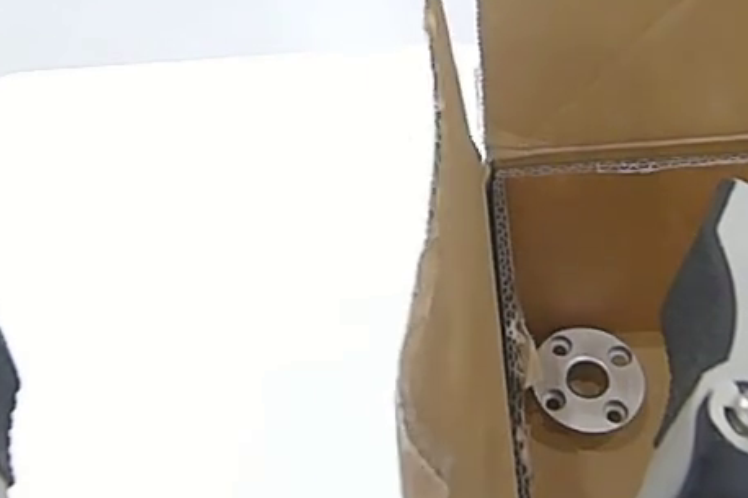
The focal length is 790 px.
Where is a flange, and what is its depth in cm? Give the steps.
Location: (588, 386)
Opposite edges: (588, 327), (588, 438)
Span in pixels = 438 - 327 = 111 px
Real span ≈ 5.6 cm
Distance = focal length * real span / span in pixels = 790 * 5.6 / 111 = 39.9 cm
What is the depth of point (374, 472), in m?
0.406
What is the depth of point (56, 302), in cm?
50.2
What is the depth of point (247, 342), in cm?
46.4
